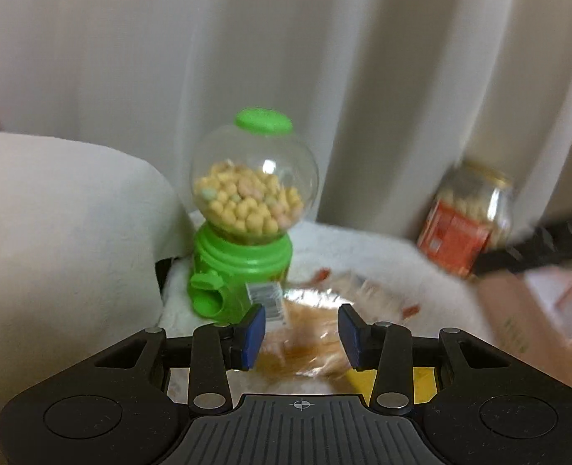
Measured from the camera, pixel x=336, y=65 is 0.275 m away.
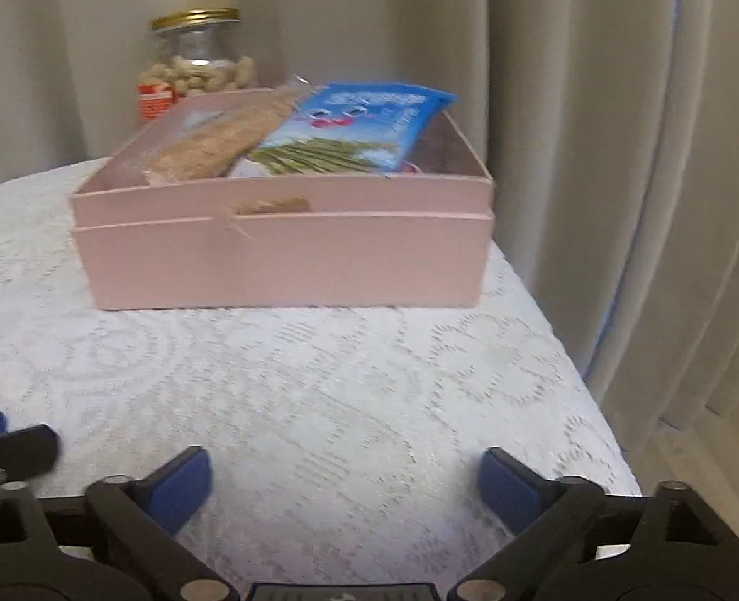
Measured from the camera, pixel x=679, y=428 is 0.753 m away.
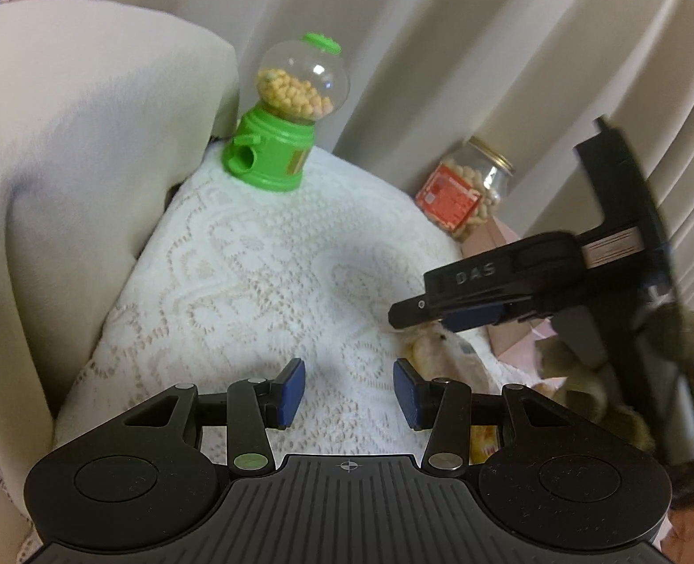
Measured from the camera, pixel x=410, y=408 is 0.107 m away.
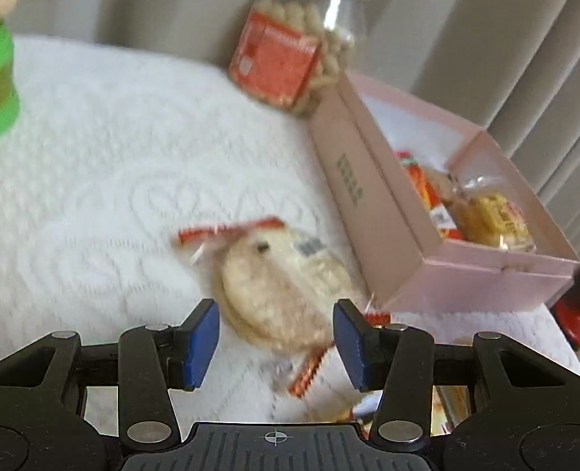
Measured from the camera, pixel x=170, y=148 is 0.283 m away.
